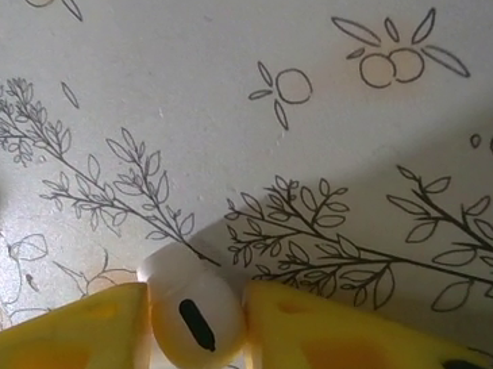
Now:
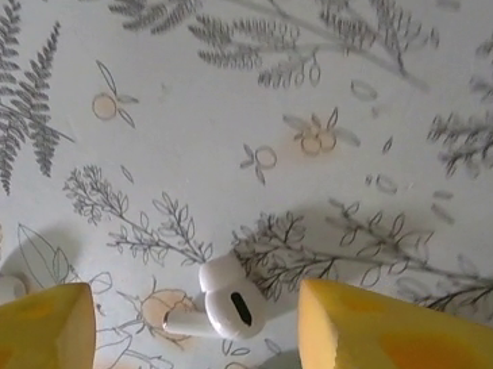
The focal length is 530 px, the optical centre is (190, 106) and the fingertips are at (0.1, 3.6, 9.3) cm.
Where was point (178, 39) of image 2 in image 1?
out of view
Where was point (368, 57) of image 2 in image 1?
out of view
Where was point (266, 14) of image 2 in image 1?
out of view
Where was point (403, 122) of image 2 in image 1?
out of view
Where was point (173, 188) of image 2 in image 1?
[138, 123]
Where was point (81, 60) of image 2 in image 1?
out of view
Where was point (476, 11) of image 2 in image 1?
out of view
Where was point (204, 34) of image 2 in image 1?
out of view
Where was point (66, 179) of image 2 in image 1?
out of view
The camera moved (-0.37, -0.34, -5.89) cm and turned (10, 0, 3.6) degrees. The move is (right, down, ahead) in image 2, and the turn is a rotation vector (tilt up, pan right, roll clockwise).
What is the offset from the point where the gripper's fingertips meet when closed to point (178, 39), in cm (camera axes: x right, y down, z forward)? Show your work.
In image 1: out of view, so can't triangulate
Depth by eye ≈ 14.9 cm
Right of the camera = (x − centre x) × depth / focal length = (178 − 190) × 14.9 / 530 = -0.3 cm
Down from the camera = (y − centre y) × depth / focal length = (39 − 106) × 14.9 / 530 = -1.9 cm
From the fingertips = (right, down, depth) − fingertips = (-0.3, -1.9, 14.9) − (0.1, 3.6, 9.3) = (-0.4, -5.5, 5.6) cm
Between the fingers? no
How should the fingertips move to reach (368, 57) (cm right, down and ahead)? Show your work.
In image 1: out of view, so can't triangulate
Depth by eye ≈ 12.8 cm
Right of the camera = (x − centre x) × depth / focal length = (368 − 190) × 12.8 / 530 = 4.3 cm
Down from the camera = (y − centre y) × depth / focal length = (57 − 106) × 12.8 / 530 = -1.2 cm
From the fingertips = (right, down, depth) − fingertips = (4.3, -1.2, 12.8) − (0.1, 3.6, 9.3) = (4.2, -4.8, 3.5) cm
Between the fingers? no
